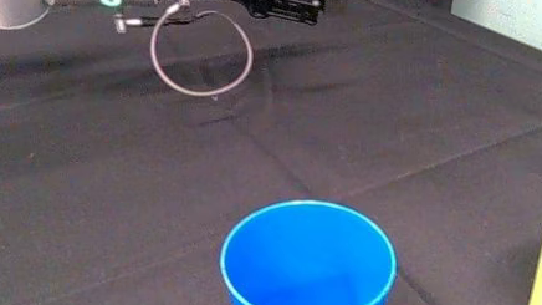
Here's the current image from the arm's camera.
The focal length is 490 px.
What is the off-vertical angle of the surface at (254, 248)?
10°

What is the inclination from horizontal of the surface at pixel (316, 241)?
82°

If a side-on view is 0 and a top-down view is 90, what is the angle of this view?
33°

